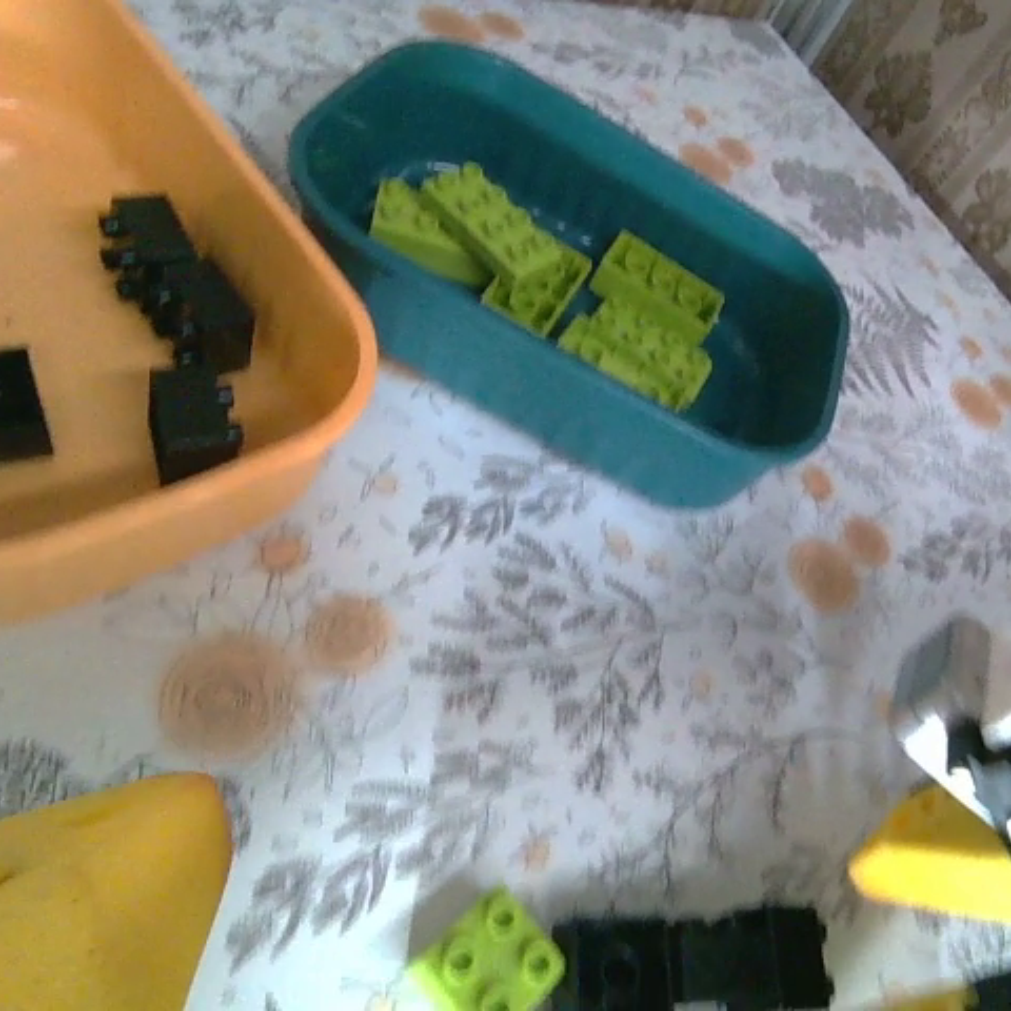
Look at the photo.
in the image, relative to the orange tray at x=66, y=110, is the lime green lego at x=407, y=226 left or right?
right

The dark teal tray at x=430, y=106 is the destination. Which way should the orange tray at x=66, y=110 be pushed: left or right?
right

